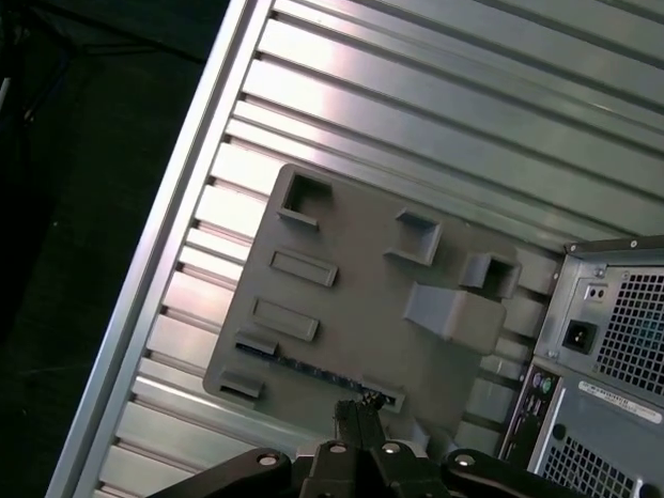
Which lies at the greater depth: the spot at x=632, y=69 or the computer case at x=618, y=342? the spot at x=632, y=69
Any idea how far the grey fixture at x=353, y=268 is from the computer case at x=618, y=342? roughly 19.9 cm
depth of the grey fixture at x=353, y=268 roughly 36.2 cm
the spot at x=322, y=455 or the table at x=416, y=86 nearer to camera the spot at x=322, y=455
Find the depth of the spot at x=106, y=59. roughly 118.9 cm
Compute the depth of the spot at x=180, y=266 in camera coordinates. roughly 36.9 cm
